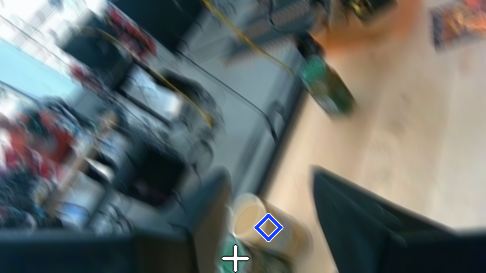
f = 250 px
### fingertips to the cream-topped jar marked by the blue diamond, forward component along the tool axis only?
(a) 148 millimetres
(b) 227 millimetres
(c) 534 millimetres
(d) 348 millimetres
a

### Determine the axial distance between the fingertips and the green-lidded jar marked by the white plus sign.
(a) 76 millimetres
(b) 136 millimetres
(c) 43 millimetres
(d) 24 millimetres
b

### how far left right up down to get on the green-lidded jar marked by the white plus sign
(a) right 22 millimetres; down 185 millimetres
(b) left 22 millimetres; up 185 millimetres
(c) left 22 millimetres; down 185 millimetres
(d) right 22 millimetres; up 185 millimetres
c

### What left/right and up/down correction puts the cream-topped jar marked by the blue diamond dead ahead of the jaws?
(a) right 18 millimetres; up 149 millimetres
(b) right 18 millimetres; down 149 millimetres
b

